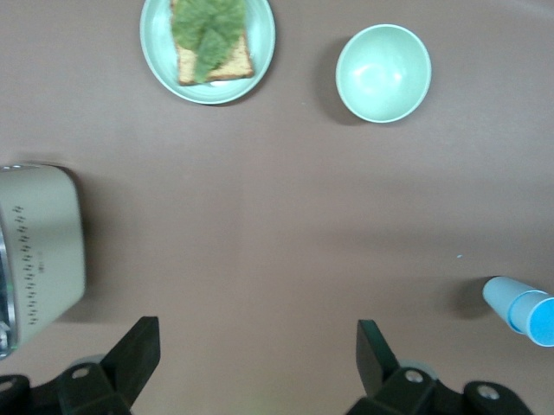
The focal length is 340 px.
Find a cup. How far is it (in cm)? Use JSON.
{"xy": [525, 307], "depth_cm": 50.0}
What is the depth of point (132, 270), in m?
0.597
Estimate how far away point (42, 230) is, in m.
0.471
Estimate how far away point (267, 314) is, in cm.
61.4
